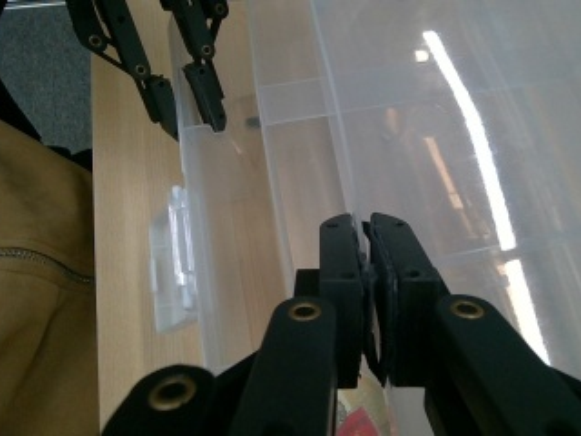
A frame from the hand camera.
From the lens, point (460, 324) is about 0.063 metres away.
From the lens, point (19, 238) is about 0.266 metres away.
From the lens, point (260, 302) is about 0.279 metres away.
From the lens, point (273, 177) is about 0.311 metres away.
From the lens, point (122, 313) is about 0.283 metres away.
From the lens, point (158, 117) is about 0.224 metres away.
